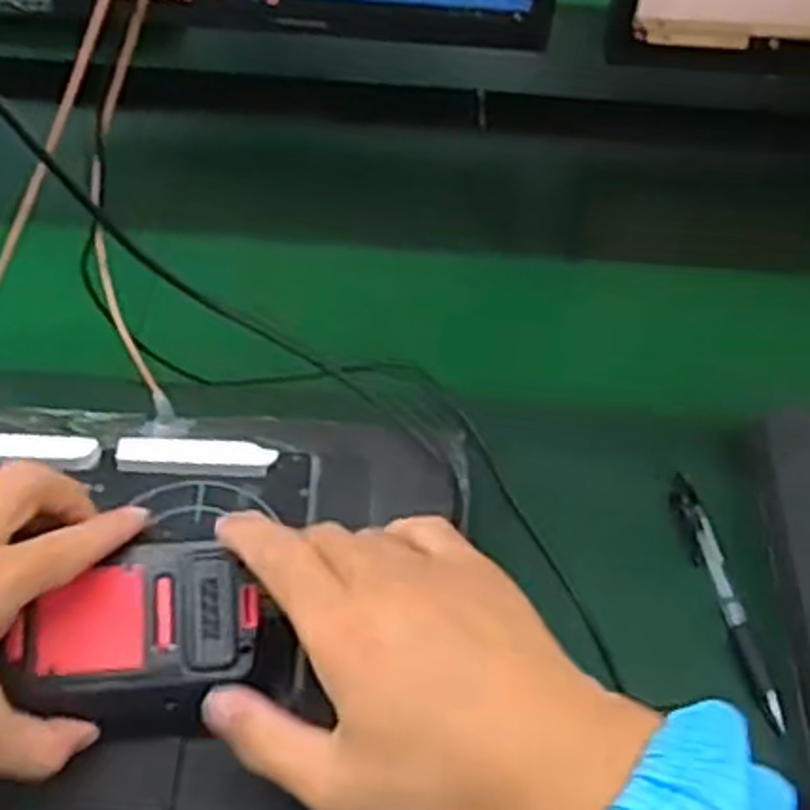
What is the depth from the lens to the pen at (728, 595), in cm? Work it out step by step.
Opposite edges: (674, 477), (785, 738)
Physical size across the view ≈ 14.1 cm
Size in pixels = sqrt((785 - 674)^2 + (738 - 477)^2) = 284 px
Focal length ≈ 1050 px
Depth = focal length * physical size / size in pixels = 1050 * 14.1 / 284 = 52.1 cm
